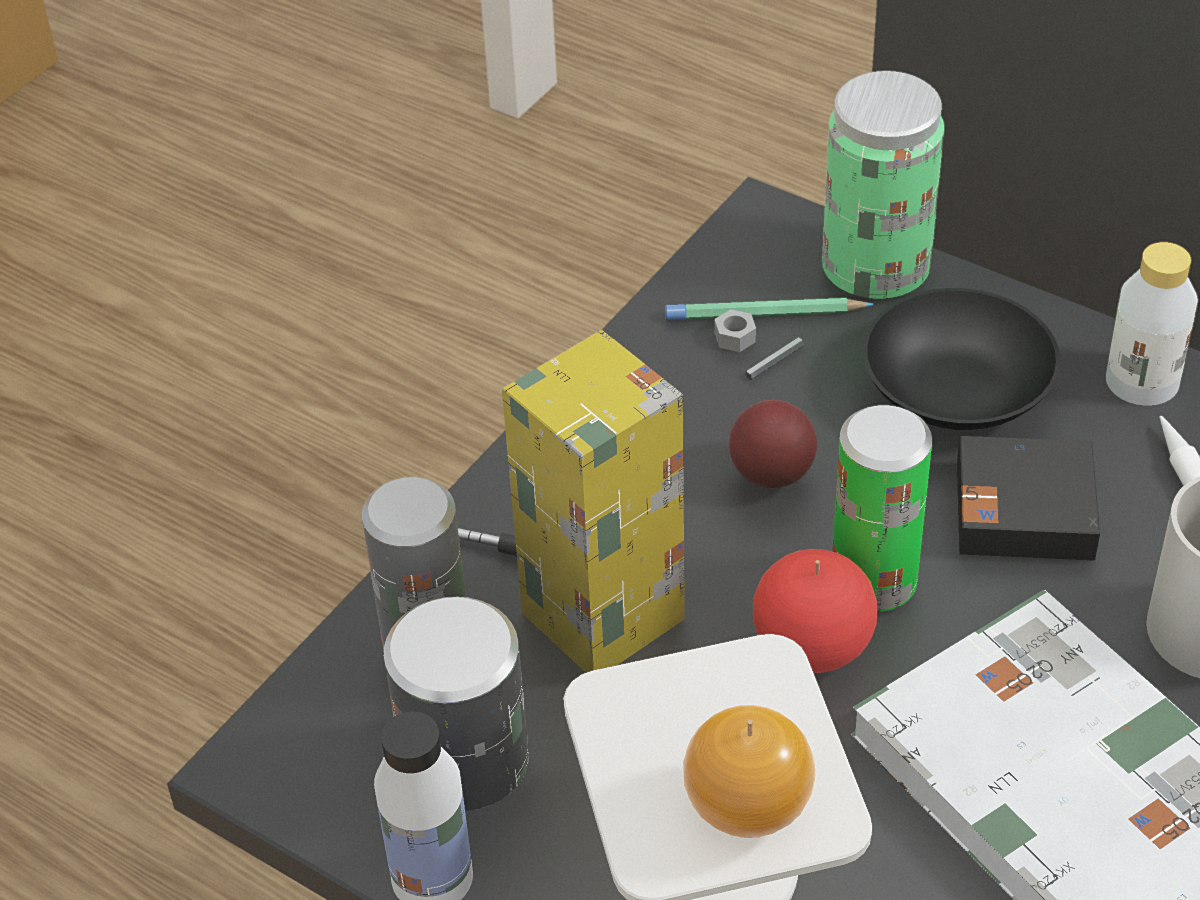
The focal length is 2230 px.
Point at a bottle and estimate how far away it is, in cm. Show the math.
Position in the image: (422, 812)
Edges: (379, 813), (463, 801)
Apparent span = sqrt((463 - 379)^2 + (813 - 801)^2) = 85 px
True span: about 4.5 cm
Depth = focal length * true span / apparent span = 2230 * 4.5 / 85 = 118.1 cm
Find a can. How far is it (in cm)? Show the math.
Position in the image: (883, 499)
Edges: (835, 504), (924, 513)
Apparent span = sqrt((924 - 835)^2 + (513 - 504)^2) = 89 px
True span: about 5.2 cm
Depth = focal length * true span / apparent span = 2230 * 5.2 / 89 = 130.3 cm
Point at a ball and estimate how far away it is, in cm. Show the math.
Position in the image: (772, 444)
Edges: (729, 444), (816, 444)
Apparent span = 816 - 729 = 87 px
True span: about 5.5 cm
Depth = focal length * true span / apparent span = 2230 * 5.5 / 87 = 141.0 cm
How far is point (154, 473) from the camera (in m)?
2.593
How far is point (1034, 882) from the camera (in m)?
1.198
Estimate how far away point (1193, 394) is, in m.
1.488
